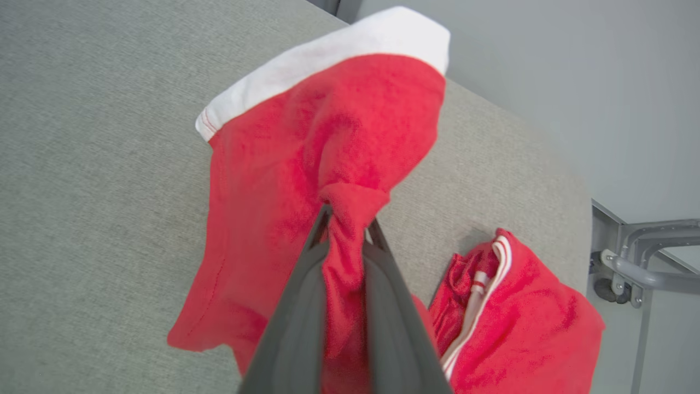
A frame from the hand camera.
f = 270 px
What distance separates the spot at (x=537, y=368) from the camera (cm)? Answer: Close to 20.3 cm.
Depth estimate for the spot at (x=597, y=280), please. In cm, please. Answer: It's roughly 71.6 cm from the lens.
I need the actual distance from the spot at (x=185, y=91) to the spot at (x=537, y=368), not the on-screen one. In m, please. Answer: I get 0.356 m.
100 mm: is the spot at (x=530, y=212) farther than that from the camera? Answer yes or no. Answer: Yes.
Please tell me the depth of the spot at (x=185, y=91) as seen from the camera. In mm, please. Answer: Somewhere near 210 mm.
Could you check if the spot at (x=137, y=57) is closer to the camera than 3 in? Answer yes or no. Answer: No.
